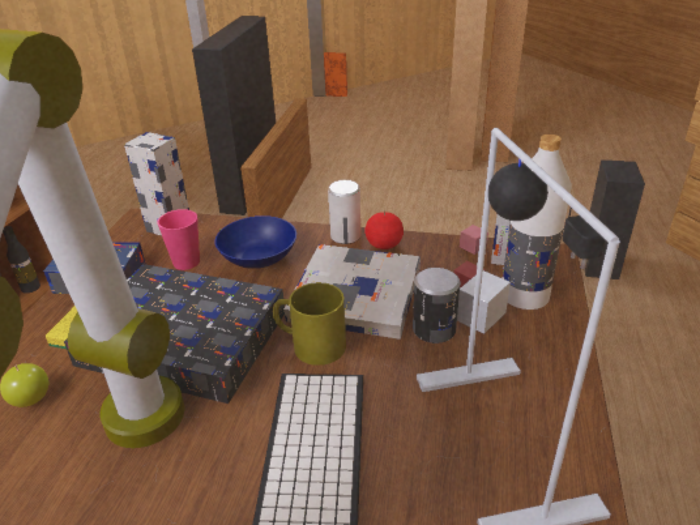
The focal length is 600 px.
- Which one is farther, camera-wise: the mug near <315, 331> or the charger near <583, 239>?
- The mug.
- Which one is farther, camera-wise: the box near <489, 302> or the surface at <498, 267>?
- The surface at <498, 267>.
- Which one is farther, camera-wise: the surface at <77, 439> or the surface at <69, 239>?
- The surface at <77, 439>.
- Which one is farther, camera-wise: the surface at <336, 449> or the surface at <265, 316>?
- The surface at <265, 316>.
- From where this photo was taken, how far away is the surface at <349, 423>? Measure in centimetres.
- 87.0 centimetres.
